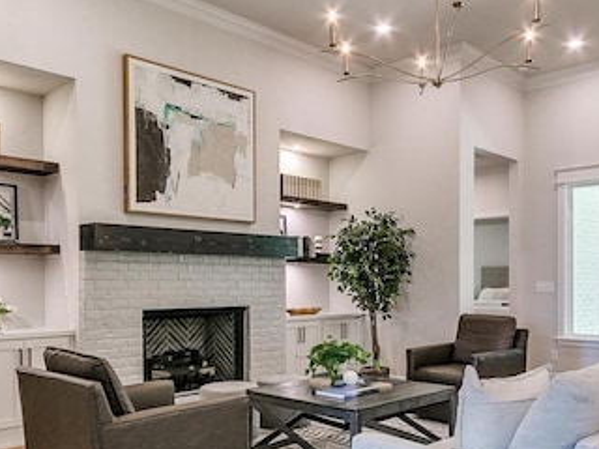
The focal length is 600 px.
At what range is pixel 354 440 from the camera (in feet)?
8.14

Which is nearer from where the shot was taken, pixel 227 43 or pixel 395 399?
pixel 395 399

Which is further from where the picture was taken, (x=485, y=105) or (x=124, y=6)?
(x=485, y=105)

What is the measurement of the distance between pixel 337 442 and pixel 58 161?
3083 mm

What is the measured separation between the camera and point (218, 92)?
5.72 metres

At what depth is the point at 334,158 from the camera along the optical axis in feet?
24.1

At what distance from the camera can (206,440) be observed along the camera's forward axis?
291 cm

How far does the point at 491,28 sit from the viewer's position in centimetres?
566

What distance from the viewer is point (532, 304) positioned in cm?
664

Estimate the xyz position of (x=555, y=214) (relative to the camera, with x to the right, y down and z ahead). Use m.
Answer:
(2.89, -0.12, 6.52)

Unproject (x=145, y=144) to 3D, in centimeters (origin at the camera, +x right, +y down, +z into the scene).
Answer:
(-122, -63, 524)

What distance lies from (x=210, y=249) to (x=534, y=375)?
3564mm

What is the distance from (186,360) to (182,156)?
184 centimetres

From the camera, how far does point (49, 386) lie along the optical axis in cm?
286

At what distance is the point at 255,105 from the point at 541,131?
3278 mm

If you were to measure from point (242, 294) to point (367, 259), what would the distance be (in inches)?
54.4

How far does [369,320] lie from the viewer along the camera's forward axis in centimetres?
680

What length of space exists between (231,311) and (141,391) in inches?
94.0

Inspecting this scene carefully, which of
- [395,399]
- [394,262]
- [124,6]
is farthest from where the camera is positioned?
[394,262]

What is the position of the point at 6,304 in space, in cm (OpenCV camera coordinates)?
(-227, 65, 507)

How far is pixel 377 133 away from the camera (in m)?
6.95

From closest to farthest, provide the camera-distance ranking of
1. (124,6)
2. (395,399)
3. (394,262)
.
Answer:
(395,399), (124,6), (394,262)

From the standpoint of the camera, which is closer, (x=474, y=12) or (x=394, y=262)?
(x=474, y=12)
